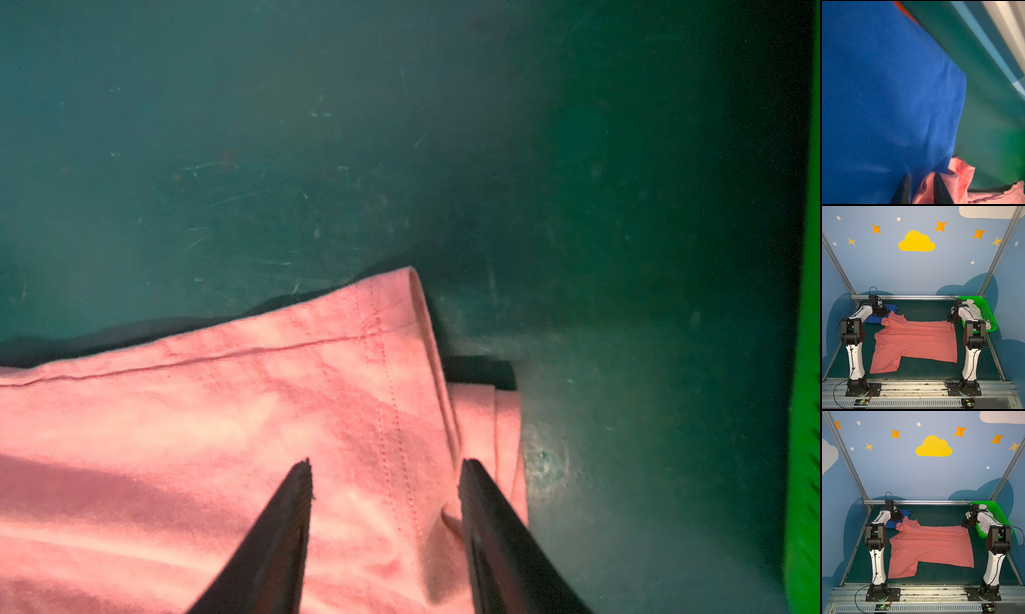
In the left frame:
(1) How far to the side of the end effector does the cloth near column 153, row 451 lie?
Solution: left: 98 mm
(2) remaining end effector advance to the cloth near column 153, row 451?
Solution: around 46 mm
